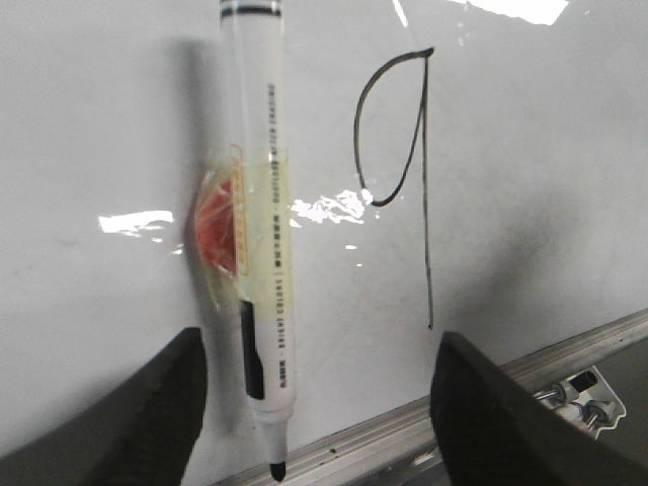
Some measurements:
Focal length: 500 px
Query: What's the depth of the point at (x=451, y=226) in this frame (centimeters)?
Result: 23.0
Query: Depth reading at the point at (x=13, y=368) (centimeters)?
Result: 13.6
Query: depth from camera for the point at (x=8, y=304)
[centimeters]
Result: 13.3
Query: Please report the distance between the lens and the point at (x=577, y=184). [centimeters]
Result: 28.9
